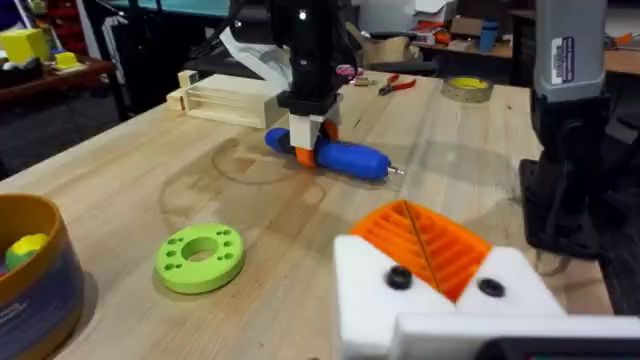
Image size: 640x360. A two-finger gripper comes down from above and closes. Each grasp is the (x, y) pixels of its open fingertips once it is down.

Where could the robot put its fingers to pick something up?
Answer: [[181, 311], [202, 257]]

